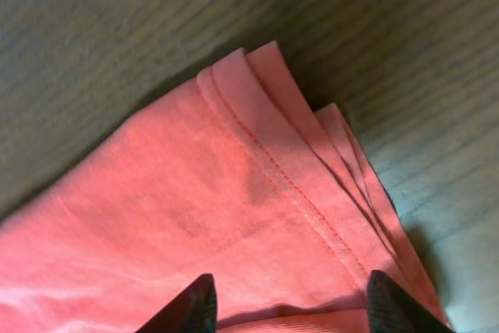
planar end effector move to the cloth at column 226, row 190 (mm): 23 to the left, then 18 up
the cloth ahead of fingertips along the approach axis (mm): 35
